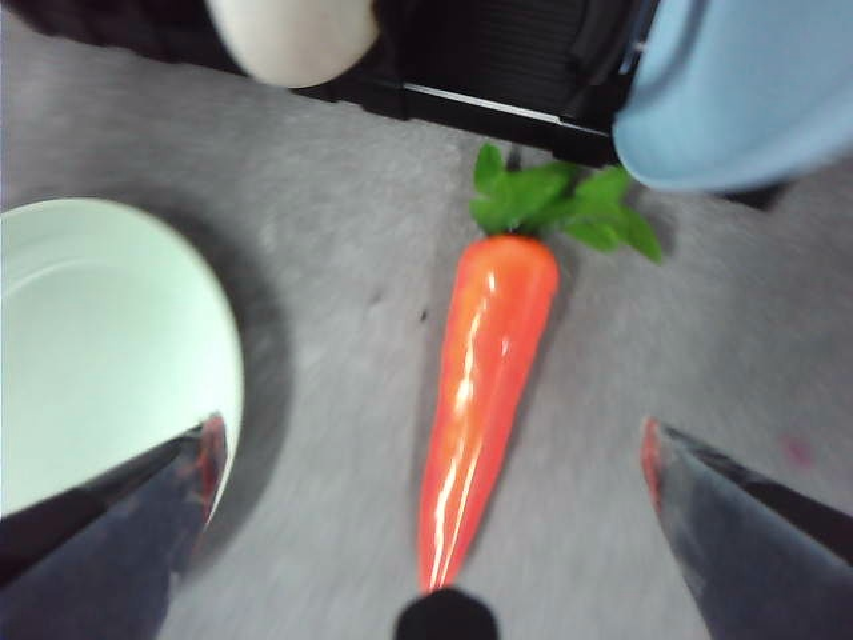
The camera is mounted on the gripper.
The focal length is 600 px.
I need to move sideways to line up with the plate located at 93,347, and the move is 166 millimeters to the left.
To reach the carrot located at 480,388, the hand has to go right.
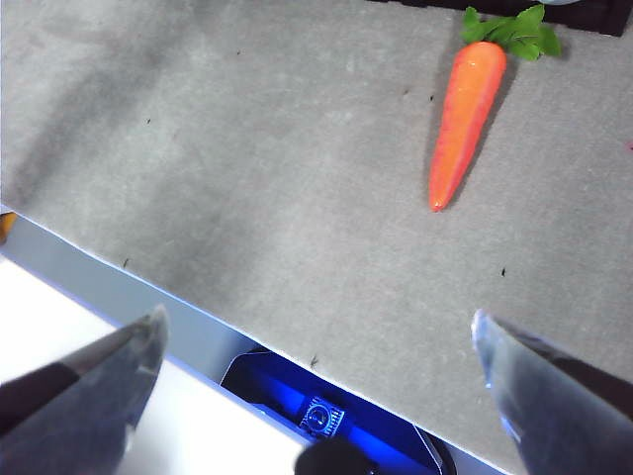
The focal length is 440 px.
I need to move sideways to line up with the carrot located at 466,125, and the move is 112 millimeters to the right.
